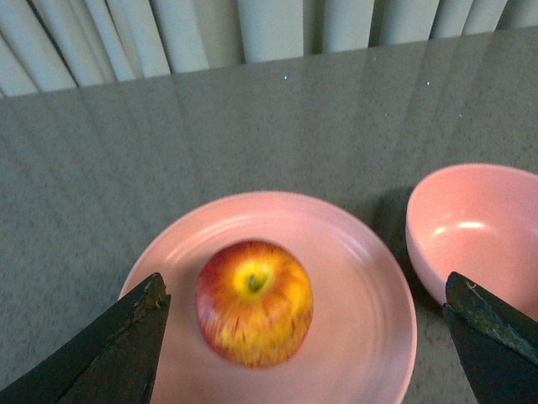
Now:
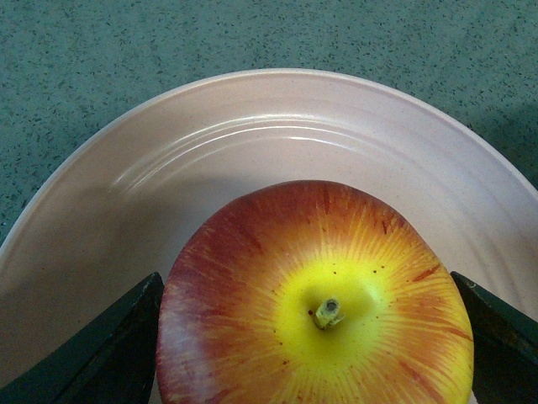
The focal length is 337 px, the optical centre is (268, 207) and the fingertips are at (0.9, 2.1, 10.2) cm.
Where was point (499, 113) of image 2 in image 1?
[375, 196]
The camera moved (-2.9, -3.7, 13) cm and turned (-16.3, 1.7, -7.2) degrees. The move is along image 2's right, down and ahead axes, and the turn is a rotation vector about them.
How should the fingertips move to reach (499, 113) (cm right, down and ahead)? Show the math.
Same point in image 1: (375, 196)
Lens distortion: small
Without the rotation = (375, 196) rotated by (16.3, -1.7, 7.2) degrees = (375, 111)
Disparity in x = 375 - 499 = -124 px
Pixels from centre = 375 - 268 = 107 px
Depth = (focal length · move right - pixels from centre · move ahead) / disparity = (337 · (-2.9) - 107 · 13) / (-124) = (-977.3 - 1391) / (-124) = -2368.3 / (-124) = 19.1 cm
Right of the camera ≈ 13.3 cm
Down from the camera ≈ -5.4 cm
From the fingertips = (right, down, depth) - fingertips = (13.3, -5.4, 19.1) - (0.9, 2.1, 10.2) = (12.4, -7.5, 8.9) cm
Between the fingers? no
